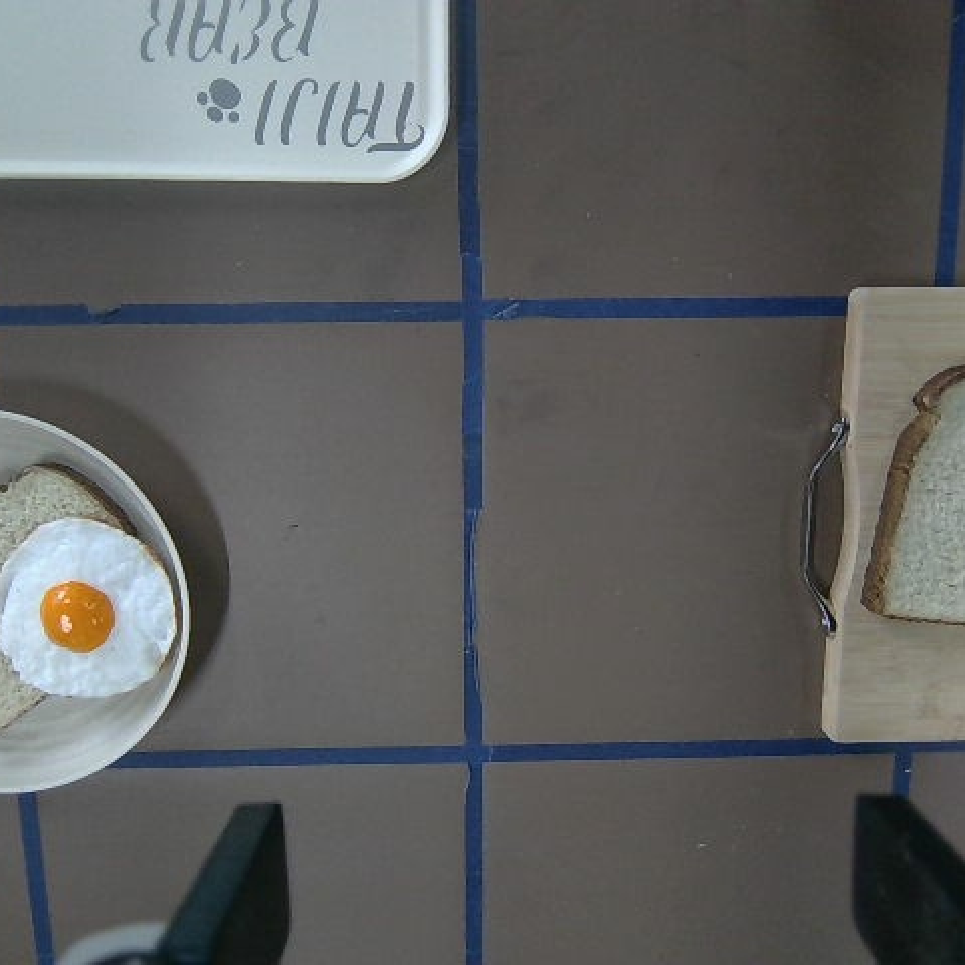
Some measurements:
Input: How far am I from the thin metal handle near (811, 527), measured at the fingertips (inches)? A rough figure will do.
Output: 14 in
